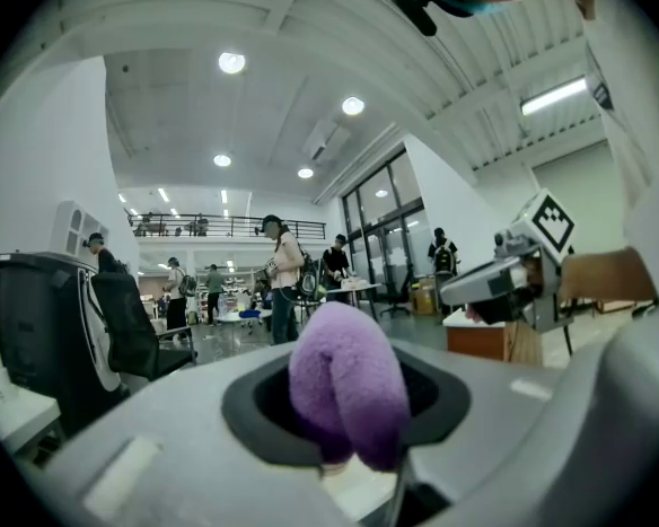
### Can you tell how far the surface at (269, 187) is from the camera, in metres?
5.67 metres.

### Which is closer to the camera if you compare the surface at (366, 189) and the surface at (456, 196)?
The surface at (456, 196).

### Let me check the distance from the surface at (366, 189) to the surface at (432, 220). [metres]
2.81 metres.

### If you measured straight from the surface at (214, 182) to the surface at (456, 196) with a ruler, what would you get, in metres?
6.90 metres.

